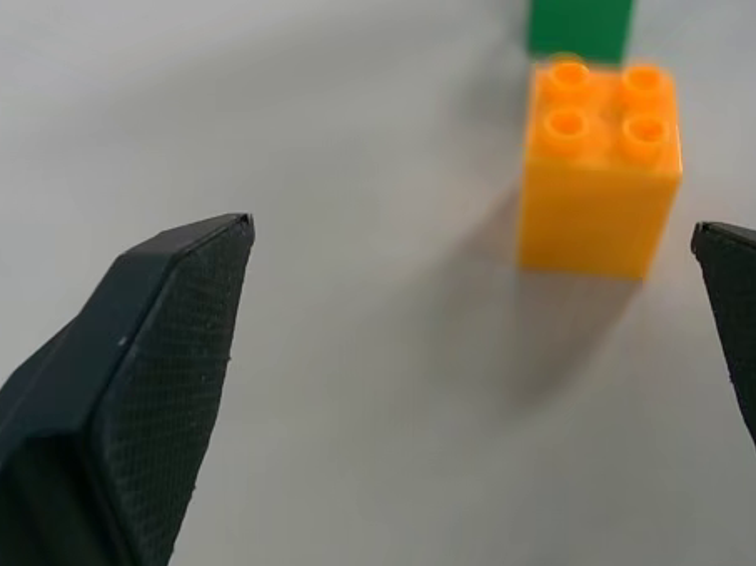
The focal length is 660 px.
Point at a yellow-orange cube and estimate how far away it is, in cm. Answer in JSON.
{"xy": [601, 179], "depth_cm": 13.7}
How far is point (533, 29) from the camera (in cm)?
21.0
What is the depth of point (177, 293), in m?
0.07
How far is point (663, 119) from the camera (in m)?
0.14
